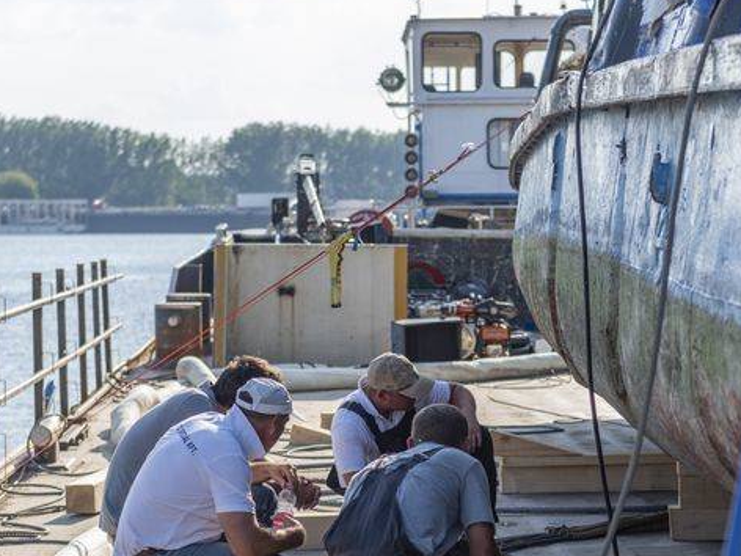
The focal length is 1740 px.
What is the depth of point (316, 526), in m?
8.008
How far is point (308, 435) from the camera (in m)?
11.578
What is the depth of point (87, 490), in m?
9.523
